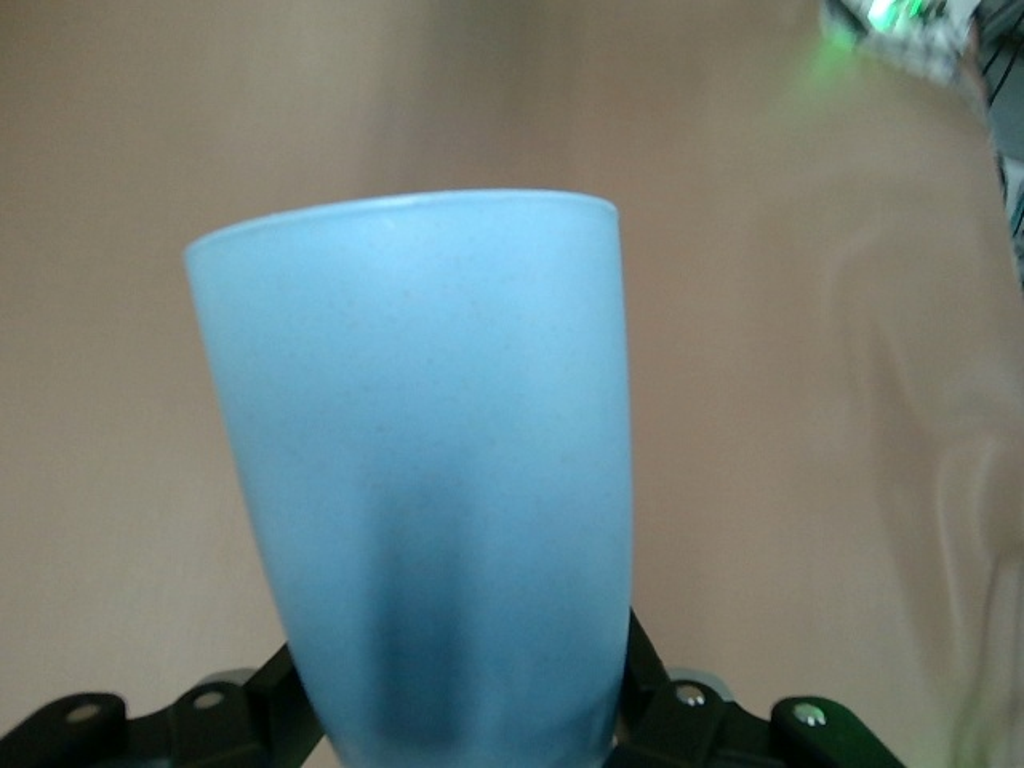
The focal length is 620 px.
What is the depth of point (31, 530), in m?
0.38
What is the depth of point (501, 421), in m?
0.09
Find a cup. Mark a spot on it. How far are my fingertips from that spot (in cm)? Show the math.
Where the fingertips would meet: pixel (478, 625), depth ≈ 16.4 cm
Cup: pixel (424, 479), depth ≈ 8.8 cm
Ahead = object depth − fingertip depth = 8.8 − 16.4 = -7.6 cm
Right of the fingertips ≈ -0.3 cm
Down from the fingertips ≈ -5.0 cm
Distance = √(ahead² + right² + down²) = √((-7.6)² + (-0.3)² + (-5.0)²) = 9.1 cm
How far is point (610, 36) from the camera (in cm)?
65.0
